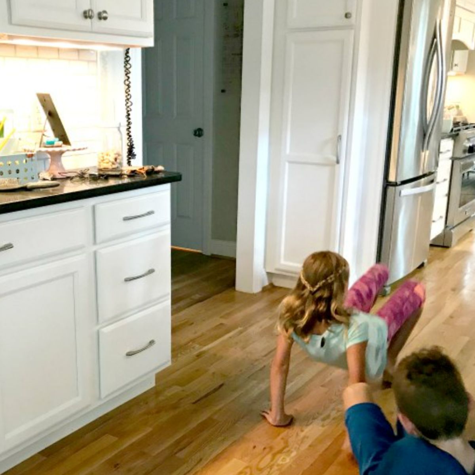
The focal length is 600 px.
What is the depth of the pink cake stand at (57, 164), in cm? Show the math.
Endpoints: (37, 149), (86, 149)
Actual size ≈ 19.2 cm
Size in pixels = 86 − 37 = 49 px
Distance from the camera = focal length × actual size ÷ size in pixels = 600 × 19.2 ÷ 49 = 235.1 cm
